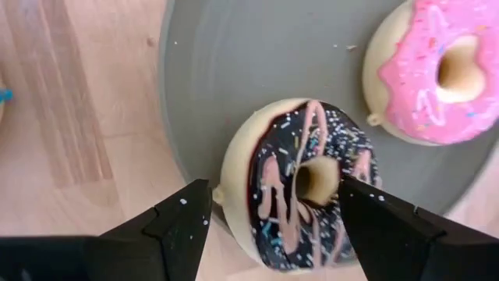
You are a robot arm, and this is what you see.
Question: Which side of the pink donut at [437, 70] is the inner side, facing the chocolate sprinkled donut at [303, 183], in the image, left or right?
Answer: left

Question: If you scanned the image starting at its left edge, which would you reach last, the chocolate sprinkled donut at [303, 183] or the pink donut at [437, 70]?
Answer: the pink donut

